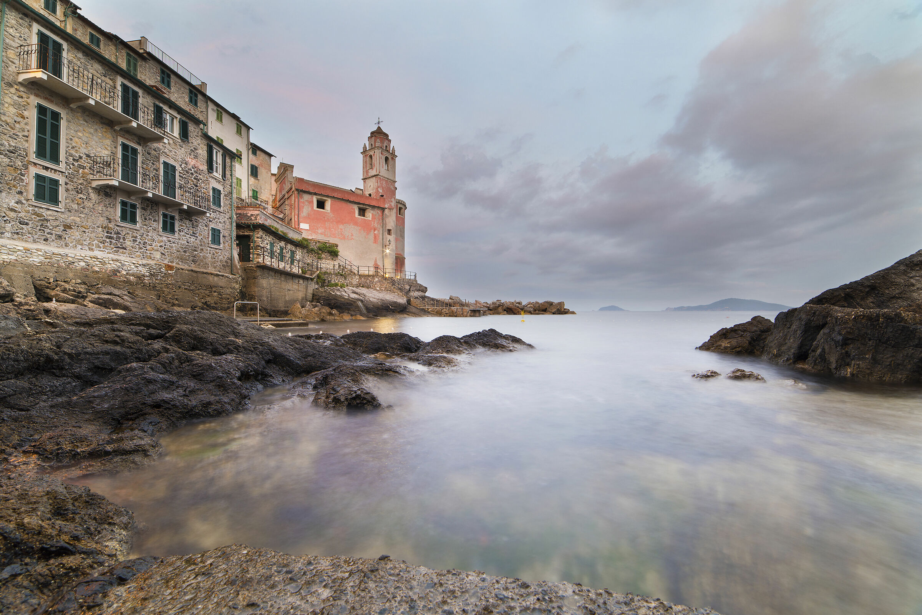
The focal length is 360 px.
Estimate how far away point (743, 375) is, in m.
4.54
